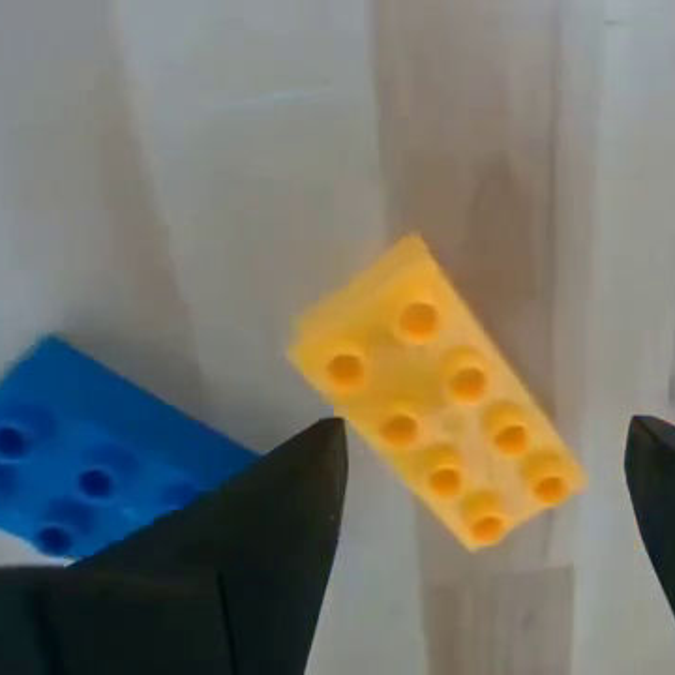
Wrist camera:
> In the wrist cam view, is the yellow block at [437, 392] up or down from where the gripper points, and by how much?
About 0.6 cm up.
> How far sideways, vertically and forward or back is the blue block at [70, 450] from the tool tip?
Looks like 8.0 cm left, 0.5 cm down and 0.5 cm forward.
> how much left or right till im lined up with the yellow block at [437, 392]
Should be 0.9 cm left.
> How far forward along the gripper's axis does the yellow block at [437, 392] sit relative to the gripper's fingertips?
About 0.8 cm along the axis.
